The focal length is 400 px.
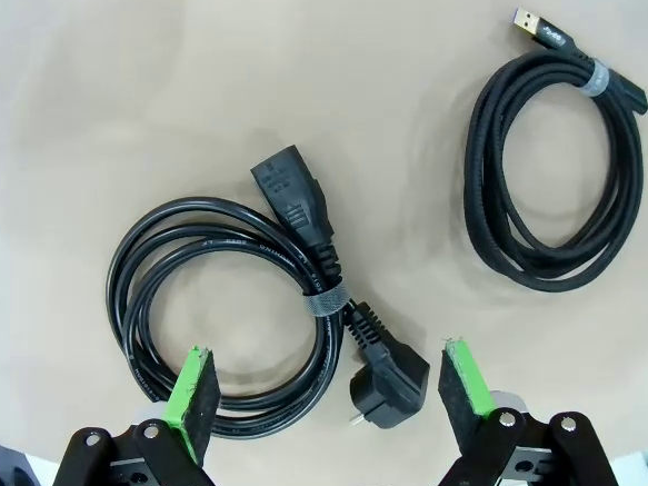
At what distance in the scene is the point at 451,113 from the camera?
18.2 cm

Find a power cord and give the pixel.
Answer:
(326, 310)

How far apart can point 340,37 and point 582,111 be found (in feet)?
0.448

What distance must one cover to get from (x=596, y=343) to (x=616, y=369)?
43 millimetres

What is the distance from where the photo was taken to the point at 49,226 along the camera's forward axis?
18.8 cm

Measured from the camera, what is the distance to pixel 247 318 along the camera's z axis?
20.8cm

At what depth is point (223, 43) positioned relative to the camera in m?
0.168

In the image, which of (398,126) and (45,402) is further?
(45,402)

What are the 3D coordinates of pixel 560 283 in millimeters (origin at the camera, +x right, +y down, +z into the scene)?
(120, 20, 180)

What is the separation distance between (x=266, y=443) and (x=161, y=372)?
0.272 ft

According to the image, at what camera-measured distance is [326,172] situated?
7.41 inches

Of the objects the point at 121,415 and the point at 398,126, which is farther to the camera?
the point at 121,415

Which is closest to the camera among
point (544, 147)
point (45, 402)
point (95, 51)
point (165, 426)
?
point (165, 426)

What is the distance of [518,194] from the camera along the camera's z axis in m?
0.194

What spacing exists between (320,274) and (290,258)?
0.050 ft

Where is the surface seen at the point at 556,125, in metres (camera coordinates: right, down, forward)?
(0.123, -0.063, 0.184)

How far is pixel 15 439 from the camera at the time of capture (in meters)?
0.235

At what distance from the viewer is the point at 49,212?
0.186 metres
